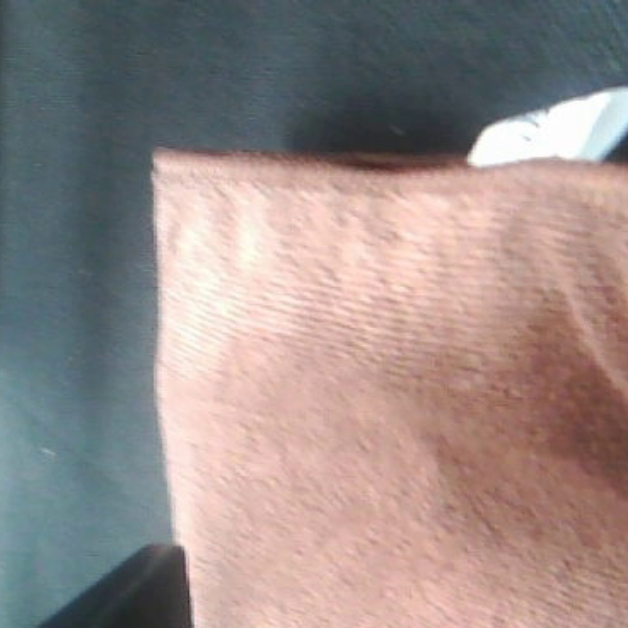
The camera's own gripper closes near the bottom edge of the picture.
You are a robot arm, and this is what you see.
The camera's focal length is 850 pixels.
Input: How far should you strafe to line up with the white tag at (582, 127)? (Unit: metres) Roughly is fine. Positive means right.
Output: +0.02
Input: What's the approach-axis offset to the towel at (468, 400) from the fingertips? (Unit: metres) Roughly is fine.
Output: 0.03
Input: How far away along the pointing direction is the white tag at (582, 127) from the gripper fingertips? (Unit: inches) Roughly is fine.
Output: 1
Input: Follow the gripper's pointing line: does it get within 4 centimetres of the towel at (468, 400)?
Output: yes
